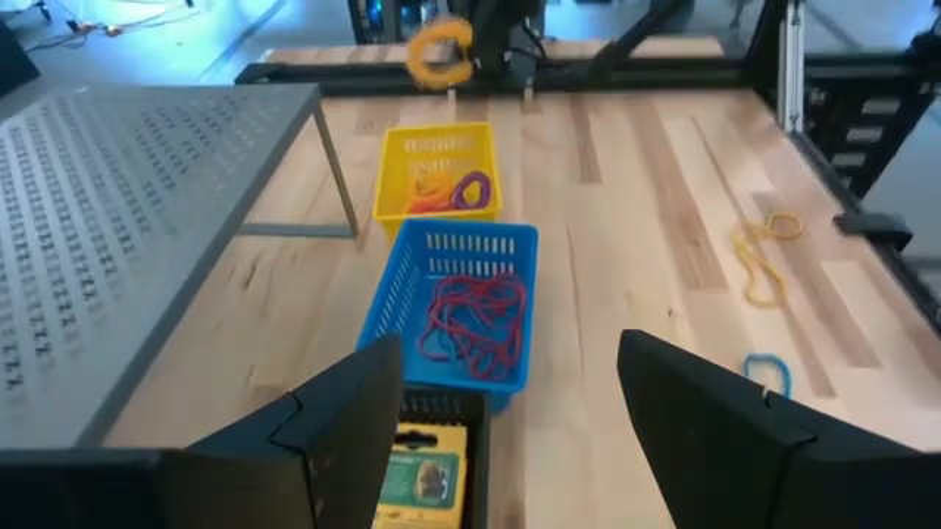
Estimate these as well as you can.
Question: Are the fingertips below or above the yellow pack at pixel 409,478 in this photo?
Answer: above

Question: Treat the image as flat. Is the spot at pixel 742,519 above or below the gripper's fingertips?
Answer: below

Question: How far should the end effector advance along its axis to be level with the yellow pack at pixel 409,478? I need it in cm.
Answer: about 13.8 centimeters

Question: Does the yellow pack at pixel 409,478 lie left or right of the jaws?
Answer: left

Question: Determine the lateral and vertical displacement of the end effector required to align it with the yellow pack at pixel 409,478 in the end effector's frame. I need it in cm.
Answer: 5.1 centimeters to the left, then 16.9 centimeters down

